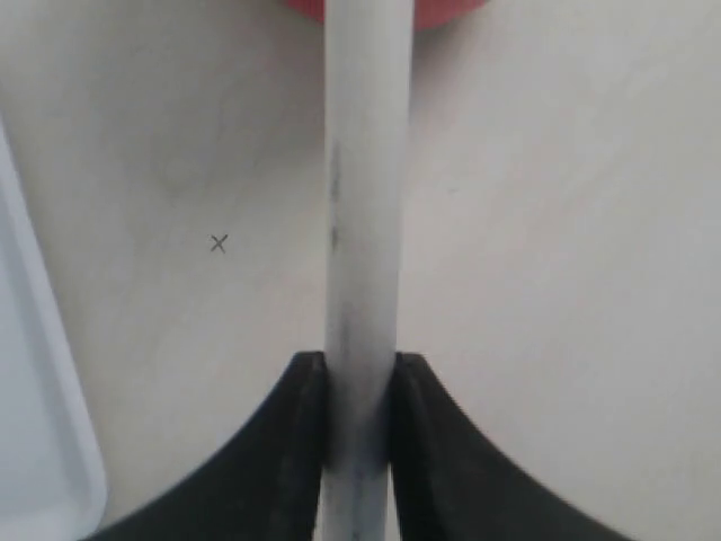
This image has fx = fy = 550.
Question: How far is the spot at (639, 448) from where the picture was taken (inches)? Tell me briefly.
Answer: I'd say 10 inches.

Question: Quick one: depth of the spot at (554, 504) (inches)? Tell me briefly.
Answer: About 3 inches.

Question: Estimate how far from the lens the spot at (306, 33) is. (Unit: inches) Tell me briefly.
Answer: It's 9 inches away.

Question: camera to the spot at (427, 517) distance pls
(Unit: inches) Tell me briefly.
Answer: Depth: 3 inches.

